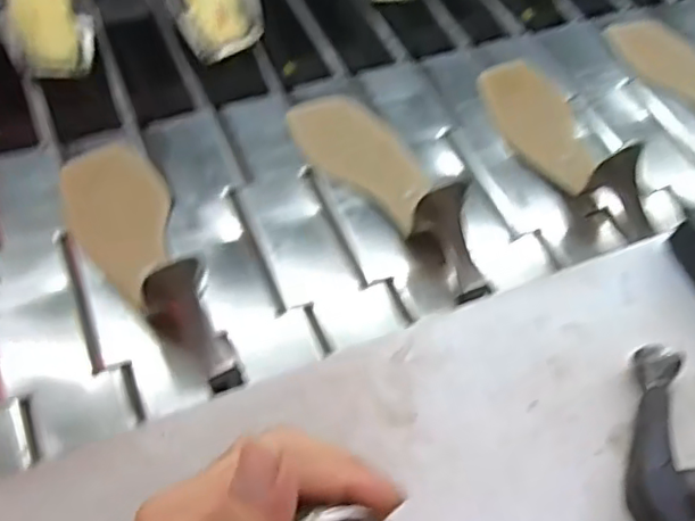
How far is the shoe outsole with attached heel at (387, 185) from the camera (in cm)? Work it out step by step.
Edge pixels: (293, 106), (492, 290)
Real size ≈ 20.8 cm
Apparent size = sqrt((492 - 293)^2 + (290 - 106)^2) = 271 px
Focal length ≈ 680 px
Depth = focal length * real size / apparent size = 680 * 20.8 / 271 = 52.2 cm
